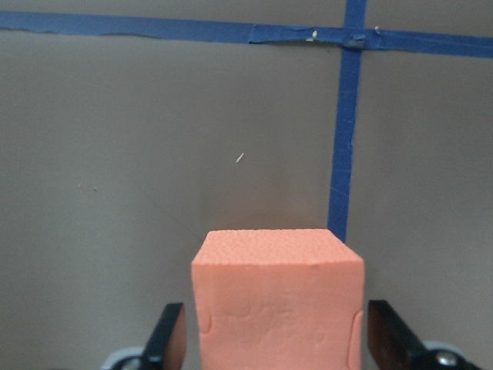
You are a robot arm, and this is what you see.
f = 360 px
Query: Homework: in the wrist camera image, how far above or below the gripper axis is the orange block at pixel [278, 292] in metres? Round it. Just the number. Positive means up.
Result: 0.03
